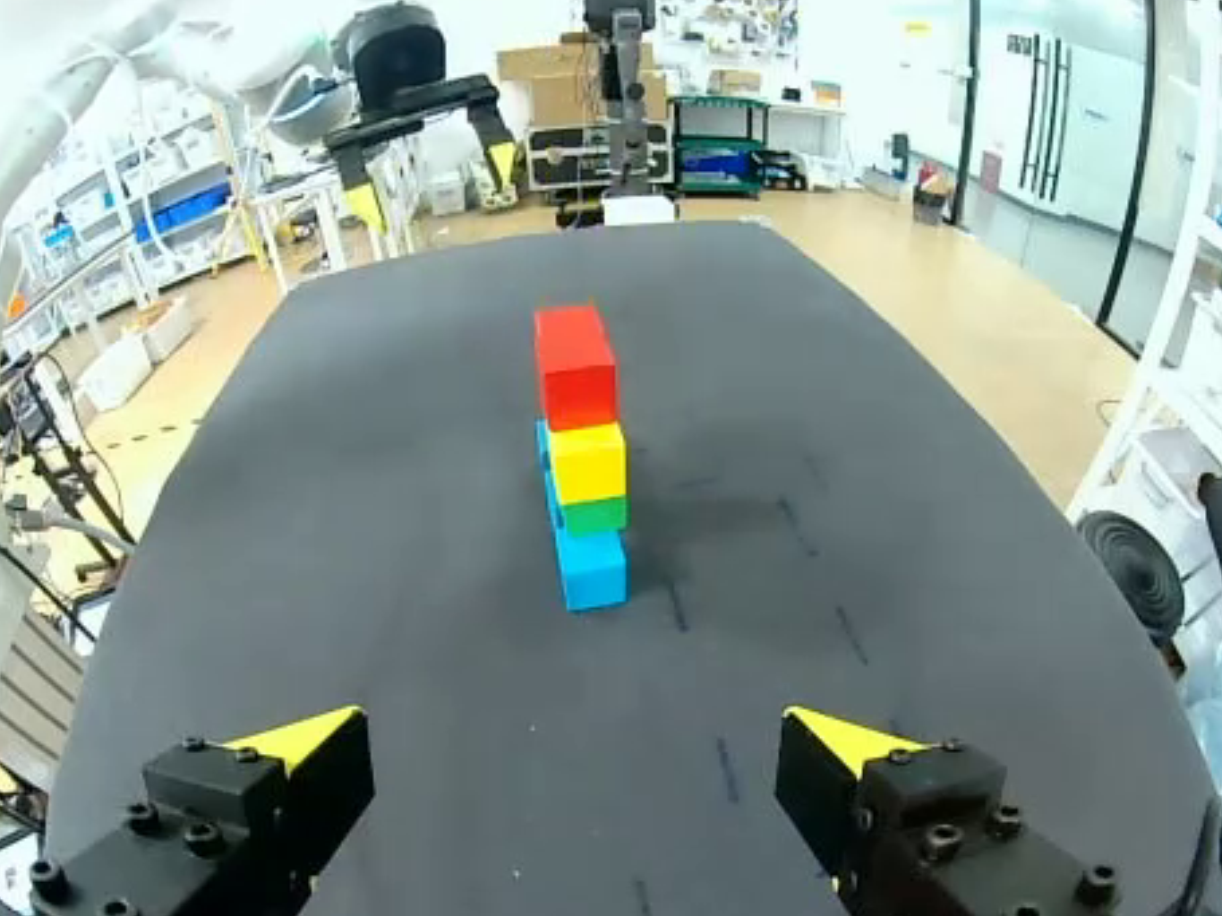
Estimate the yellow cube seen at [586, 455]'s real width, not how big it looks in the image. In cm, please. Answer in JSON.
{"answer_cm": 2.9}
